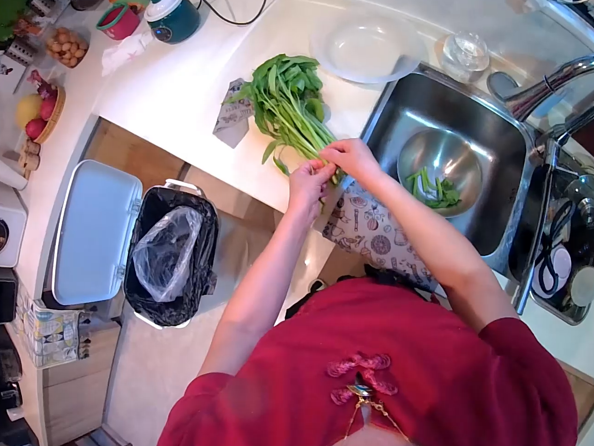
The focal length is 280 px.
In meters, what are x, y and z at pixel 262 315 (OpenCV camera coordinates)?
(-0.049, 0.133, 0.391)

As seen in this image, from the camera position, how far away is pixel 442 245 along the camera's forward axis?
13.87 inches

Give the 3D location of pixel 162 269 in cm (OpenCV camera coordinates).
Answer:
(-44.4, 15.4, 85.0)

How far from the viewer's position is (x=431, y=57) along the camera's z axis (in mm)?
558

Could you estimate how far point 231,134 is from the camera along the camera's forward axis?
62.0 cm

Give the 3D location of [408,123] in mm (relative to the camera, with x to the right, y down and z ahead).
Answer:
(322, -285, 739)

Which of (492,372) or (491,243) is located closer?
(492,372)

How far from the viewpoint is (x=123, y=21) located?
0.70 metres

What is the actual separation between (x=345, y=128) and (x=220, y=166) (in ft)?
0.95

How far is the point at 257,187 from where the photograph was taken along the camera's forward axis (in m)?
0.60

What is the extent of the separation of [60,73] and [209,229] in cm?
113.9

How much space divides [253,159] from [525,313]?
2.189 feet

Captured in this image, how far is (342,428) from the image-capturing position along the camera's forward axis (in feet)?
0.54

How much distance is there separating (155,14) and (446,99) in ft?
2.91

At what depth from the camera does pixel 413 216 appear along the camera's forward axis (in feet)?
1.25

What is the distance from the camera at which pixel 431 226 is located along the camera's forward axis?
0.37 m

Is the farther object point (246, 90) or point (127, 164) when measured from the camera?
point (127, 164)

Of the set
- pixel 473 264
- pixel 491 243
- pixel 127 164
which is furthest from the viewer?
pixel 127 164

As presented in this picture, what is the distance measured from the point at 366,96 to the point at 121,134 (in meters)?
0.93

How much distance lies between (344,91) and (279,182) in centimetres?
25.5

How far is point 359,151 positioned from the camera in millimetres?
430

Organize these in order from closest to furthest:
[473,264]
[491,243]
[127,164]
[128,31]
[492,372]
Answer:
[492,372], [473,264], [491,243], [128,31], [127,164]

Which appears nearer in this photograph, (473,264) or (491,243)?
(473,264)
